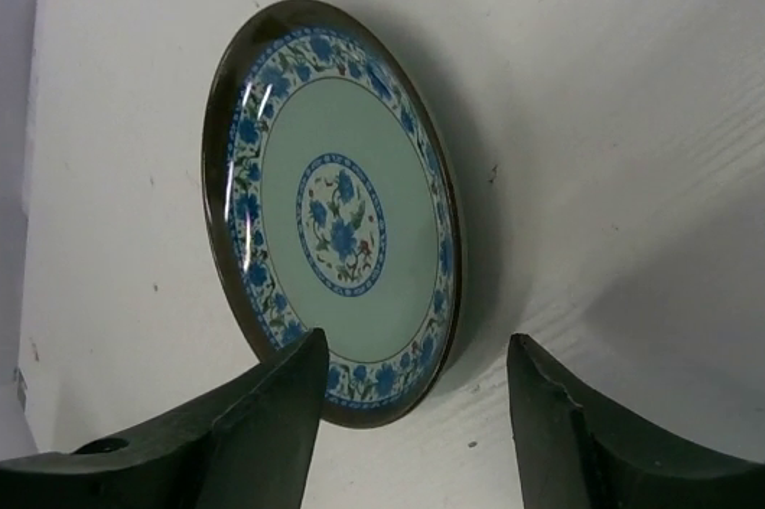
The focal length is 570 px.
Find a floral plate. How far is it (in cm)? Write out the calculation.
Pixel: (332, 222)
Endpoints: (288, 0), (373, 424)
Size in pixels = √((373 - 288)² + (424 - 0)²) = 432 px
True size ≈ 14.6 cm
Distance from the camera = focal length · true size / size in pixels = 570 · 14.6 / 432 = 19.3 cm
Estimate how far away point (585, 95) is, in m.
0.139
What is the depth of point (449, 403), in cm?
19.7
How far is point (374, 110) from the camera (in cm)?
18.3
